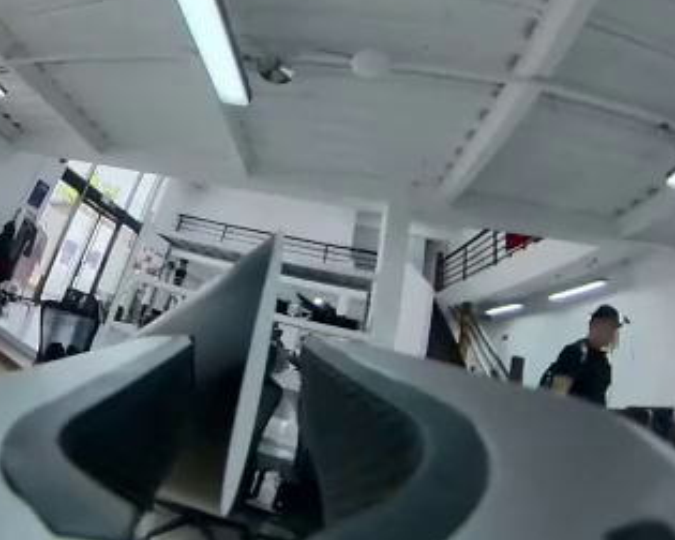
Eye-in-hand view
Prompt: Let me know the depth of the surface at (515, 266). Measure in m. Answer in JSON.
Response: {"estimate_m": 5.02}

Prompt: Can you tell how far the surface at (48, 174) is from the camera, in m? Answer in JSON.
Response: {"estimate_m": 3.77}

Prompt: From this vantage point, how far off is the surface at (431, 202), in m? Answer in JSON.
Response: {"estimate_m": 3.05}

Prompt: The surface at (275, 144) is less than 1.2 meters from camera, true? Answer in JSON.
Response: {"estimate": false}

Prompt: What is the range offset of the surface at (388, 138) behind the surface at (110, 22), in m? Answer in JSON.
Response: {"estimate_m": 1.10}

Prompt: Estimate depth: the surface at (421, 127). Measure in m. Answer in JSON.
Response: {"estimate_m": 2.24}

